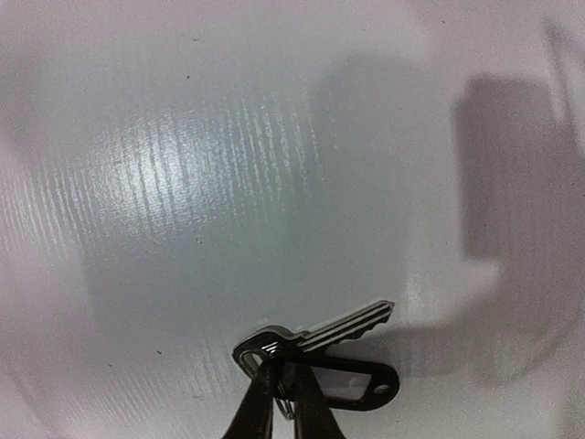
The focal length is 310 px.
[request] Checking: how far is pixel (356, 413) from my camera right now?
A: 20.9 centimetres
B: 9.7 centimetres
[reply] B
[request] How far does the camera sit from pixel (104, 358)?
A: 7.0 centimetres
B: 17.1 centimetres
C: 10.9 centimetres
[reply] C
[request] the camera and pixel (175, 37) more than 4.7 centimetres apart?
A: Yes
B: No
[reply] A
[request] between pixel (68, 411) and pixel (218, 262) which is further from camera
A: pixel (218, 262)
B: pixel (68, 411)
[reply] B
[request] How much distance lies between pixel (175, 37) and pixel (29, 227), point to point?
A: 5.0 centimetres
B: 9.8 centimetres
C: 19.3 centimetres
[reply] B
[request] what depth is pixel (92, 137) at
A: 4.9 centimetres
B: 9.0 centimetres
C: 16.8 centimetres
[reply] B
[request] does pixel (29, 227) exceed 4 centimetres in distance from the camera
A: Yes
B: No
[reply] A
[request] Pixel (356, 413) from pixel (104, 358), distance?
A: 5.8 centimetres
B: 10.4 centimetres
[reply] B
